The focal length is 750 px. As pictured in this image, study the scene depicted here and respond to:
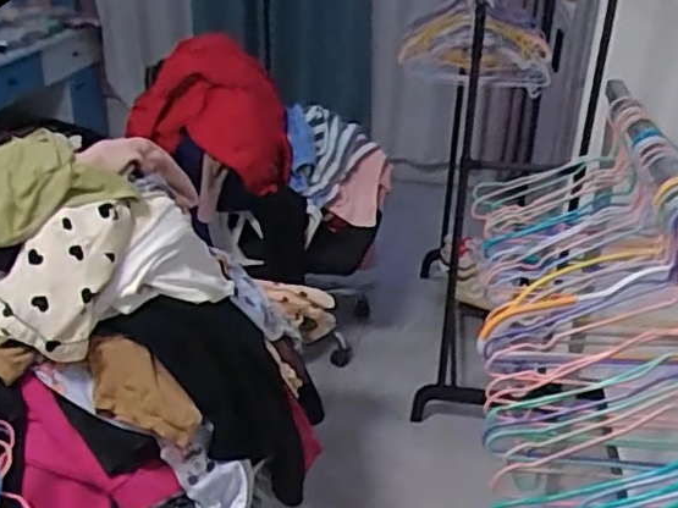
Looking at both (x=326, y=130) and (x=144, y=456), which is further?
(x=326, y=130)

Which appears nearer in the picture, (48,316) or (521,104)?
(48,316)

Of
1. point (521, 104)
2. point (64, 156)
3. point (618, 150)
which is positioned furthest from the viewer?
point (521, 104)

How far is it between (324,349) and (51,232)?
1622mm

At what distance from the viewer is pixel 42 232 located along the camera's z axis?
1190 mm

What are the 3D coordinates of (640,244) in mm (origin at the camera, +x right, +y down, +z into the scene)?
(360, -11, 918)

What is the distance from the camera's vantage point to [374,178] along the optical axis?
2786mm

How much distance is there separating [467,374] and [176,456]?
1392 millimetres

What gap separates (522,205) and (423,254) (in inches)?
62.34

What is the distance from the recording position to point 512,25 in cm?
222.9

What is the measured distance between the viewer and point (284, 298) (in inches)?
70.75

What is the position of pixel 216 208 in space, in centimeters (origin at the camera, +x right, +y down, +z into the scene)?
(-41.7, -15.6, 256.1)

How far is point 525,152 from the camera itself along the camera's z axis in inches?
82.34

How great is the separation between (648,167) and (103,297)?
81.9 cm

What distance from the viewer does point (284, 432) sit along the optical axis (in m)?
1.306

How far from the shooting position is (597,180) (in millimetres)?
1166

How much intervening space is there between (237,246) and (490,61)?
107.3 cm

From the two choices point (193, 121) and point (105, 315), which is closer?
point (105, 315)

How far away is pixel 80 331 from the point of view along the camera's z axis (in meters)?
1.181

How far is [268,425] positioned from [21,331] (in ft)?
1.426

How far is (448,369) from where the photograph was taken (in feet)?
7.122

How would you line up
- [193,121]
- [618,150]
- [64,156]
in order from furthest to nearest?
[193,121], [64,156], [618,150]

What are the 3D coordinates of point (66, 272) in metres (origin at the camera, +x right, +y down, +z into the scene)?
(-0.430, 0.030, 1.175)
